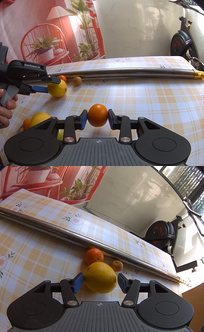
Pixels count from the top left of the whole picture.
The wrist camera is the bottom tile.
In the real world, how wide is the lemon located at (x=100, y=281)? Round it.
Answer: 0.06 m
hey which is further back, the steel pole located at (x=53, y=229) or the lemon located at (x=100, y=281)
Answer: the steel pole
